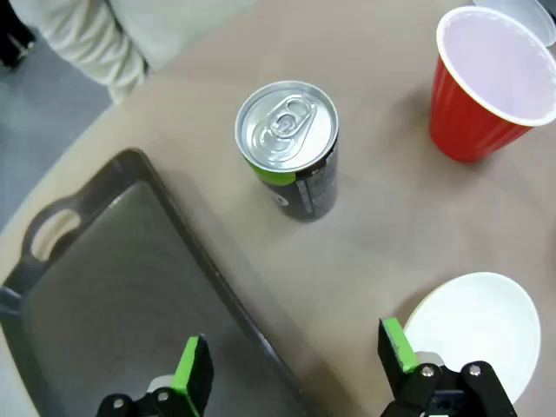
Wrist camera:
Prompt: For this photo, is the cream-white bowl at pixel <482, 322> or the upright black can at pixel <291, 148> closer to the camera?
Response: upright black can

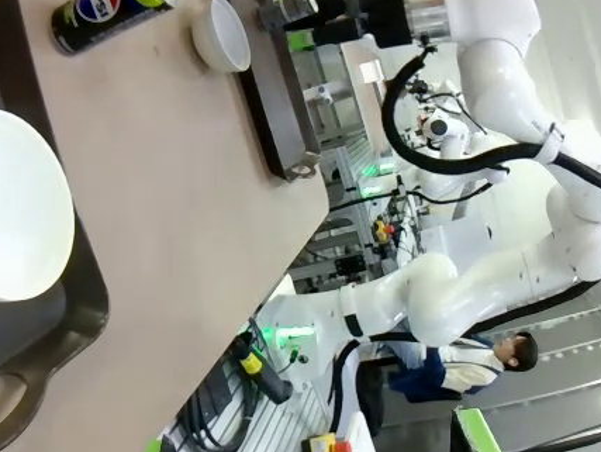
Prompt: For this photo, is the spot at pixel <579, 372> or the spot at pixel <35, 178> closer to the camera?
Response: spot at pixel <35, 178>

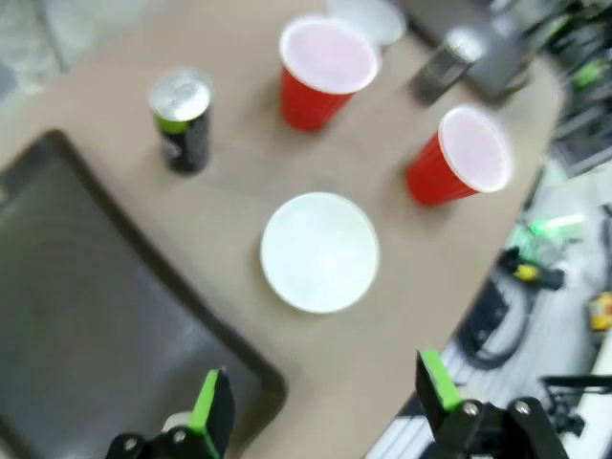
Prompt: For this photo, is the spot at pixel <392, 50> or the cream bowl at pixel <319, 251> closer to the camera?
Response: cream bowl at pixel <319, 251>

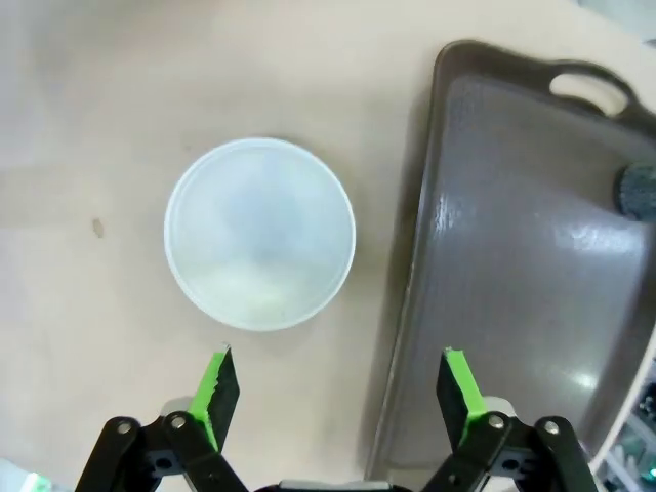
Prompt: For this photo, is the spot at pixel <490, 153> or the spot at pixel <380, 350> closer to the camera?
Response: spot at pixel <490, 153>

